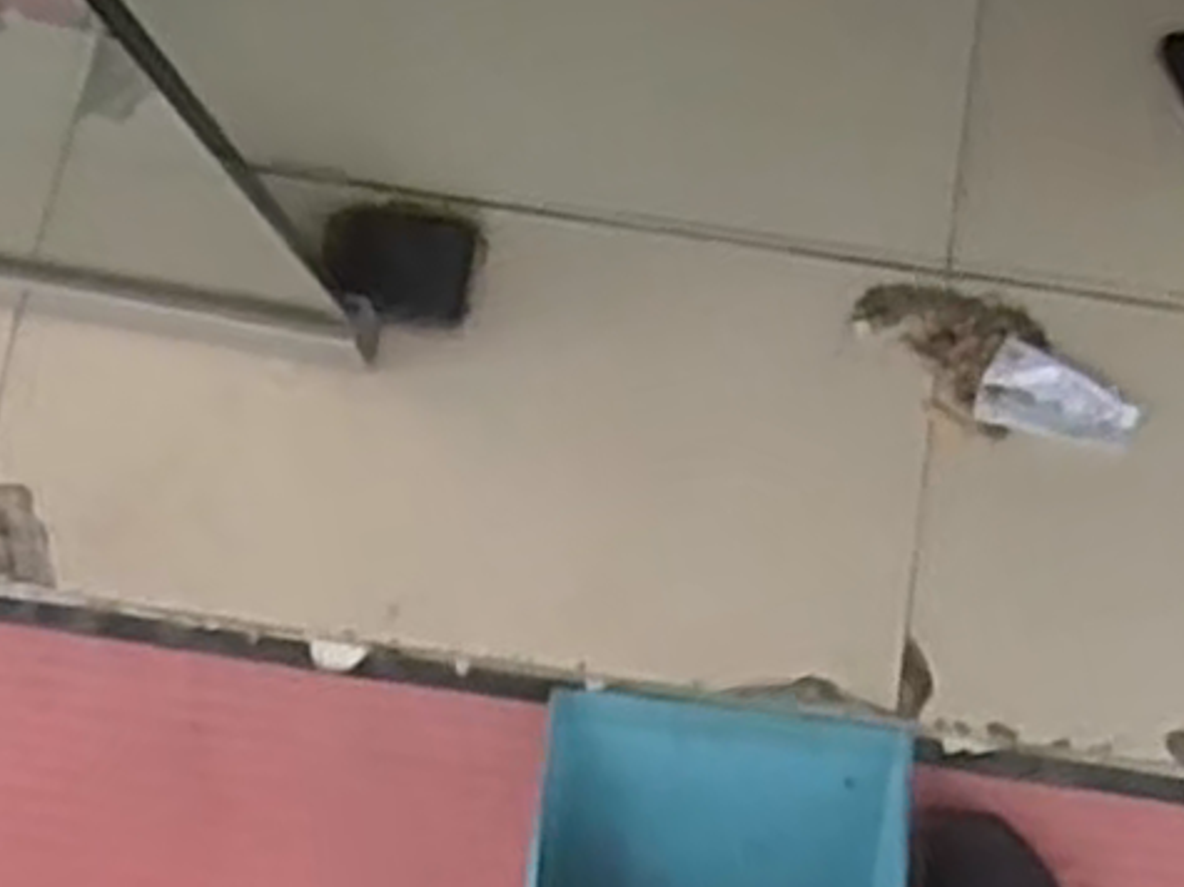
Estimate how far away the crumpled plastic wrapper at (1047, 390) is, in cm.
121.0
